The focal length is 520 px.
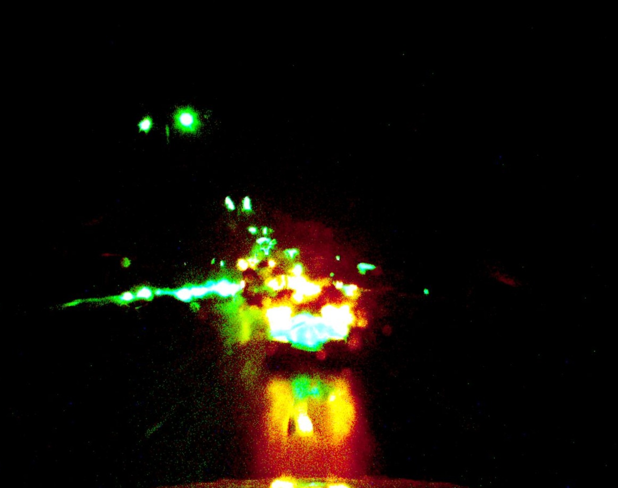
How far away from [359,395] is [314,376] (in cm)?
162

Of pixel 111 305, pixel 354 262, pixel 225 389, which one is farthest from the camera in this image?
pixel 354 262

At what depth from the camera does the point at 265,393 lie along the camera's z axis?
6850mm

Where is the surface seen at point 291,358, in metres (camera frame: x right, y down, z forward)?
(-0.33, 2.16, 9.86)

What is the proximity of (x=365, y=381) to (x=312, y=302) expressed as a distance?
8.34 ft

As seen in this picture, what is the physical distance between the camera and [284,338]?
31.8 ft

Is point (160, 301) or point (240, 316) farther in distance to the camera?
point (240, 316)

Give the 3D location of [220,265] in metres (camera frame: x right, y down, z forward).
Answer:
(-9.83, 2.40, 57.35)

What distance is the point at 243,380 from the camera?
25.5ft

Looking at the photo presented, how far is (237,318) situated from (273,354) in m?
48.0

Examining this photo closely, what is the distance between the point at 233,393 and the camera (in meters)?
6.99

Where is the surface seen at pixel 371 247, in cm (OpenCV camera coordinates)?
(652, 40, 5480)

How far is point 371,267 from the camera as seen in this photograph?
54881mm

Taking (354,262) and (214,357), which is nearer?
(214,357)

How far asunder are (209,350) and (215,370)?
2.44 m

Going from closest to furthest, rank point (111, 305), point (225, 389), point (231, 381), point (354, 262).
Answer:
point (225, 389), point (231, 381), point (111, 305), point (354, 262)

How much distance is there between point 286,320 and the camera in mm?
9820

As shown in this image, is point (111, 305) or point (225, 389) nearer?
point (225, 389)

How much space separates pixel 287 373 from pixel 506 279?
2041 centimetres

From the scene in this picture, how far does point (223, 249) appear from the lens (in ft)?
189

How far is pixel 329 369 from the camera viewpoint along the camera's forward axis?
30.6 feet

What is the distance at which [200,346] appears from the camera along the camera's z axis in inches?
473

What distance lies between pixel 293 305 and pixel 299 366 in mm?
1198
